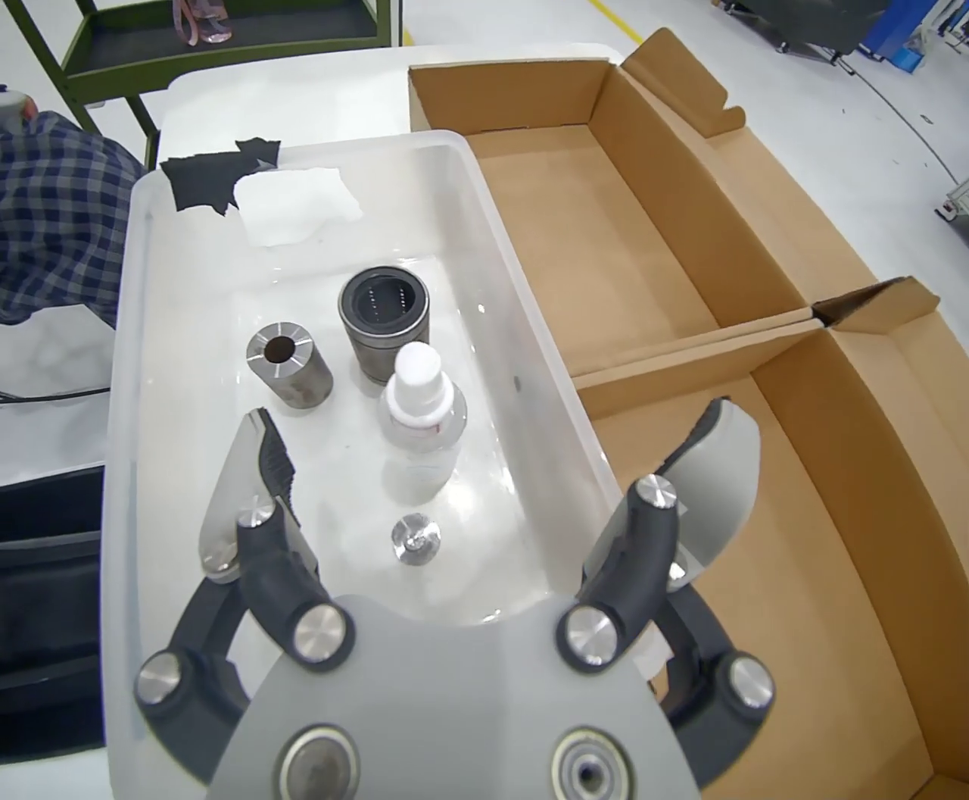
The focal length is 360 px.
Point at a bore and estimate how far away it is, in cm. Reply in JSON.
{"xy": [290, 366], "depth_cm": 20.9}
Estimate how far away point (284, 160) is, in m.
0.212
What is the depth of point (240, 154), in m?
0.203
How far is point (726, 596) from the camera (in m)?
0.221
